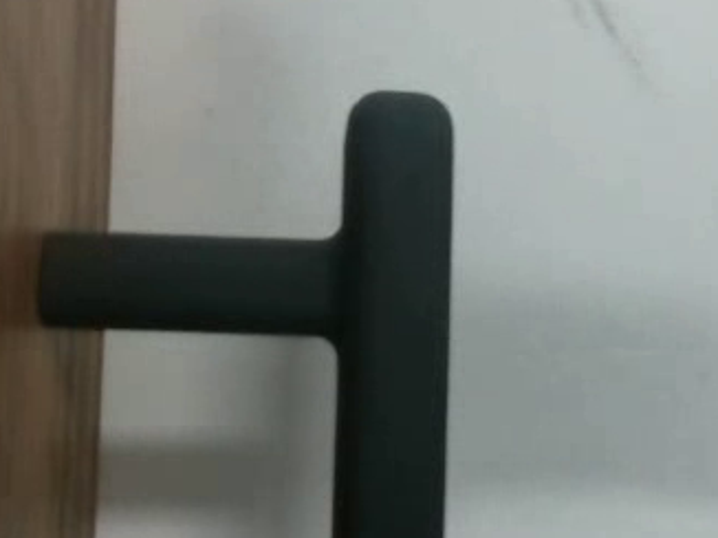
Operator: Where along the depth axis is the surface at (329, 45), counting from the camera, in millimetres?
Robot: Approximately 263 millimetres.
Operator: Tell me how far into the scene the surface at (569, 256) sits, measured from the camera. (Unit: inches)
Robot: Maybe 10.2 inches.
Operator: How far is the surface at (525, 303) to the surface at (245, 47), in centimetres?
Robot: I'd say 7.4 centimetres.
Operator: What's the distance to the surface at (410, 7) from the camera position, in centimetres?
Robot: Close to 26.5 centimetres.
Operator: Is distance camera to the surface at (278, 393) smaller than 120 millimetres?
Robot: no
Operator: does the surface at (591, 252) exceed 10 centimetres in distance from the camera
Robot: yes
